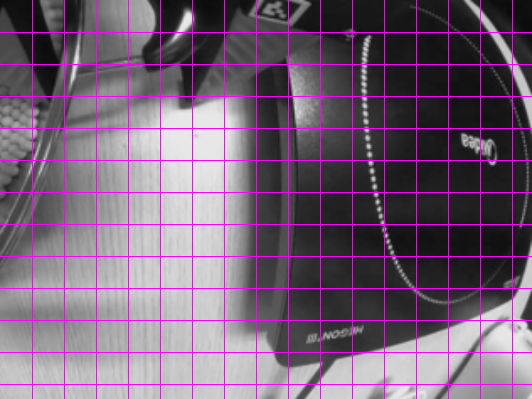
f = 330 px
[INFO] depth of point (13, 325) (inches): 5
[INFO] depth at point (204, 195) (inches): 7
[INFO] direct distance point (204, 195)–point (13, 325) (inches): 6
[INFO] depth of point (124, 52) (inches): 6
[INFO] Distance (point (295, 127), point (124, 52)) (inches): 4
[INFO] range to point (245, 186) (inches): 7
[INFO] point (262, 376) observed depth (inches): 8
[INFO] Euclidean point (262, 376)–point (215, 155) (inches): 7
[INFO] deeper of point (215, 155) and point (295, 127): point (215, 155)
